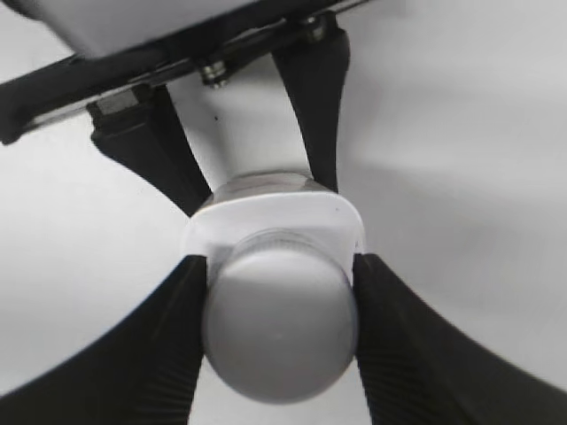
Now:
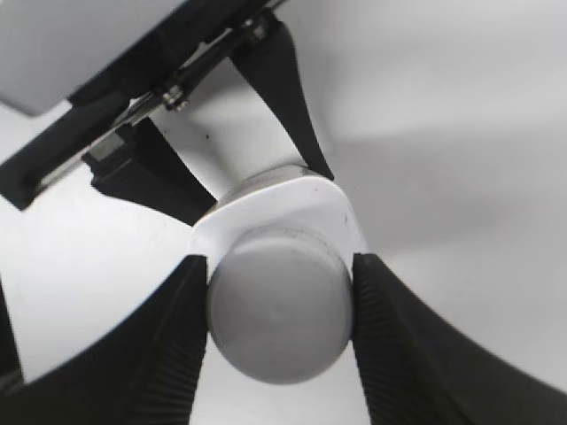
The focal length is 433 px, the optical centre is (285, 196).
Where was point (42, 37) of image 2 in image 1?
out of view
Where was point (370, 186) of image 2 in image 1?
[368, 215]
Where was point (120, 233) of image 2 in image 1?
[94, 193]
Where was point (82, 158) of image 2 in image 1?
[87, 107]
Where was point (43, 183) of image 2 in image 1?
[36, 121]
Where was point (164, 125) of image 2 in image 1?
[177, 95]
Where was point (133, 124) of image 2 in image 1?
[152, 86]
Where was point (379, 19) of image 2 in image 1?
[424, 52]
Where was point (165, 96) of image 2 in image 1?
[206, 69]
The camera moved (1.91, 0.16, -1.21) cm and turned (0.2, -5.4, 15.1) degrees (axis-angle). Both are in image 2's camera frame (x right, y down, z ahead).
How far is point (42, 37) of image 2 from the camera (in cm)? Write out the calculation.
Same point in image 1: out of view, so can't triangulate
Depth by eye ≈ 7.7 cm
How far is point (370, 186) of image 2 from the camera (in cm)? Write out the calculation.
Same point in image 1: (368, 215)
Lens distortion: small
Corrected for the turn = (368, 215) rotated by (-0.2, 5.4, -15.1) degrees = (413, 189)
Shift in x = 413 − 370 = 43 px
Pixels from centre = 413 − 285 = 128 px
Depth = (focal length × move right − pixels from centre × move ahead) / shift = (433 × 1.91 − 128 × (-1.21)) / 43 = (827.03 − (-154.88)) / 43 = 981.91 / 43 = 22.8 cm
